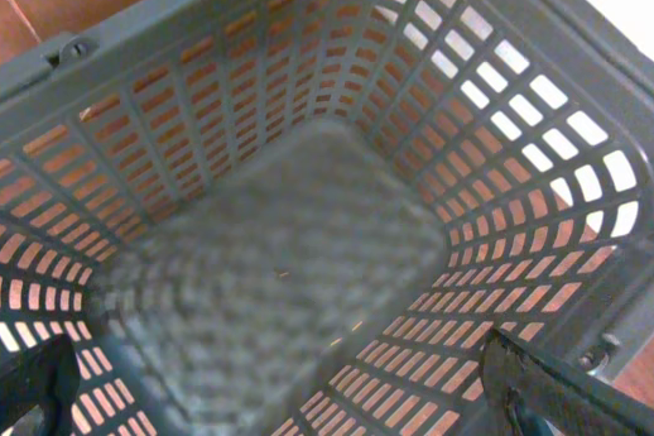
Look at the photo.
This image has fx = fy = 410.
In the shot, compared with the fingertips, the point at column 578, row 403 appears lower.
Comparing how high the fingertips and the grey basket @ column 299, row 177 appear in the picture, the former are lower.
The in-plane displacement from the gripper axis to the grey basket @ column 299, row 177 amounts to 2 cm to the right and 10 cm down.
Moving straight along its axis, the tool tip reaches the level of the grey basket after 37 cm.
